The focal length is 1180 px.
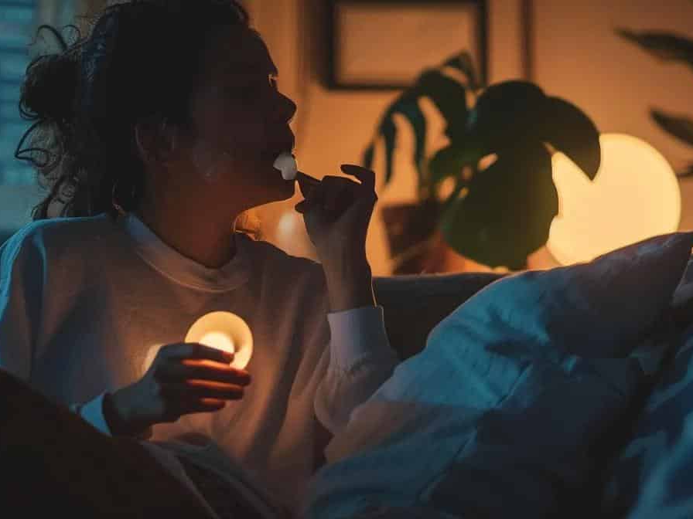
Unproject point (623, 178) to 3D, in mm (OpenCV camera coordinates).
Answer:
(616, -181, 2692)

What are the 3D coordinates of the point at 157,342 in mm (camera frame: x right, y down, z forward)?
(-202, 89, 1251)

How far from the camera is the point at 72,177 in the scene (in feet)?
4.69

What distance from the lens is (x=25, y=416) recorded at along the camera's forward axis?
0.79 meters

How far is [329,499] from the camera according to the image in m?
1.02

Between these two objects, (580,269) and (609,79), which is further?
(609,79)

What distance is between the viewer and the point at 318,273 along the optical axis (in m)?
1.41

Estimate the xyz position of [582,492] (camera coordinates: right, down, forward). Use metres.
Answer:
(0.19, 0.19, 0.97)

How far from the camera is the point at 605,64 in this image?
3.35 m

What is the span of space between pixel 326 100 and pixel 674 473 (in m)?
2.42

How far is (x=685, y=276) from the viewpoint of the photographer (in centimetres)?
117

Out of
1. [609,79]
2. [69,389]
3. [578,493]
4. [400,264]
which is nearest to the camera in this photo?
[578,493]

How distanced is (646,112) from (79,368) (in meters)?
2.48

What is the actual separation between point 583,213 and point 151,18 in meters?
1.53

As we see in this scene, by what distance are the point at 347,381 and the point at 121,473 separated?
45cm

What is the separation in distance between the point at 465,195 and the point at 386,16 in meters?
1.10

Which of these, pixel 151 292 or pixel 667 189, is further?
pixel 667 189

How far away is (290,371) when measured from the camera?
1348mm

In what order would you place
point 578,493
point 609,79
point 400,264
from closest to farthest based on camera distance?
point 578,493 < point 400,264 < point 609,79

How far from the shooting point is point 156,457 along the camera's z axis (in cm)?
103

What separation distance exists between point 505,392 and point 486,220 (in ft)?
4.02

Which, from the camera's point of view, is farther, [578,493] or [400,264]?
[400,264]

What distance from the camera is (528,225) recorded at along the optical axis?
218 cm
